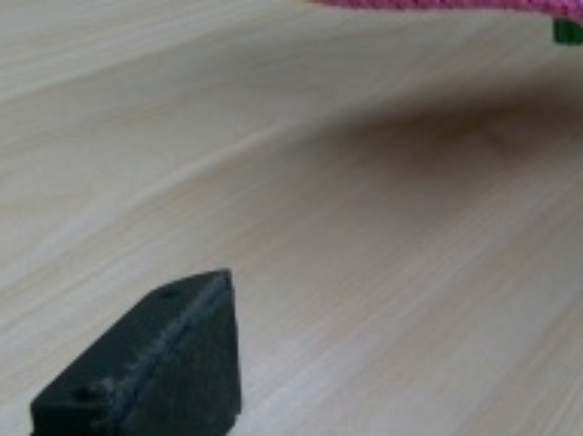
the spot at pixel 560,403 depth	17.3cm.
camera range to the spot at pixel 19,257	20.0cm.
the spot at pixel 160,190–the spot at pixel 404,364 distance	9.6cm.
